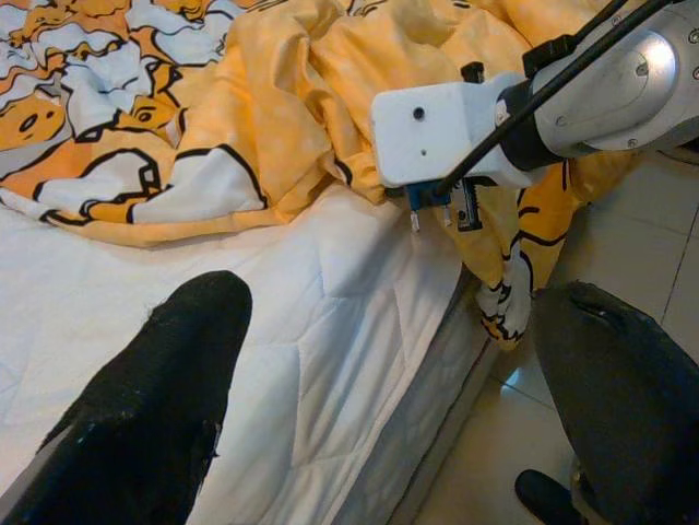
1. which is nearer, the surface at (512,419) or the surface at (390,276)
Of the surface at (512,419) and the surface at (390,276), the camera is closer to the surface at (390,276).
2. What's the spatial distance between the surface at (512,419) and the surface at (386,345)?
A string stretched from the surface at (512,419) to the surface at (386,345) would measure 61.1 centimetres.
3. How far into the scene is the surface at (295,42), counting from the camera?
The distance between the camera and the surface at (295,42) comes out to 33.2 centimetres.
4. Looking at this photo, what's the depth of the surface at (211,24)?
The surface at (211,24) sits 55.9 centimetres from the camera.
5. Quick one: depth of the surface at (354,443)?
The distance from the camera to the surface at (354,443) is 31.7 centimetres.
